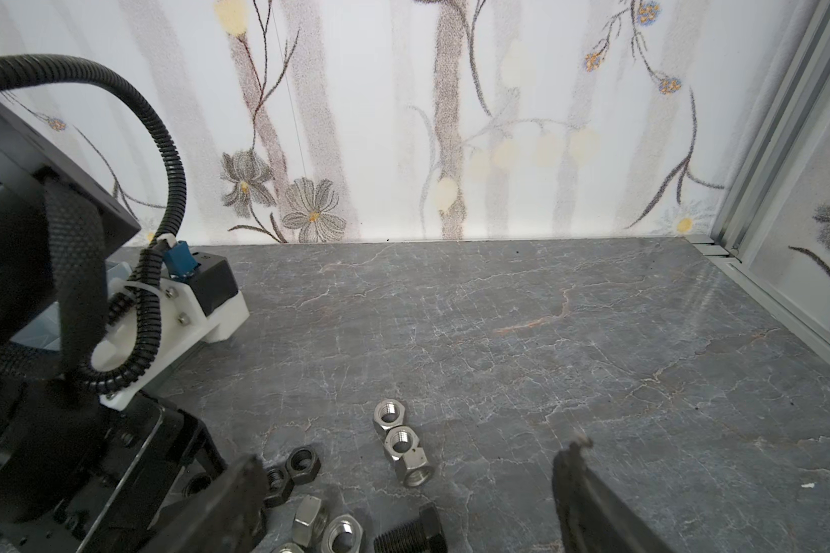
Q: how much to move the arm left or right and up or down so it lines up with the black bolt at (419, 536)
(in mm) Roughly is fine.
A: right by 11 mm, down by 122 mm
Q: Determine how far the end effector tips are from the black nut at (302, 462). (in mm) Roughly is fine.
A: 188 mm
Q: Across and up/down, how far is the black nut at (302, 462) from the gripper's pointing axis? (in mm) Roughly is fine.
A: left by 73 mm, down by 135 mm
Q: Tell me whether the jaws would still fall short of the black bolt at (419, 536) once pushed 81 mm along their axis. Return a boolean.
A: false
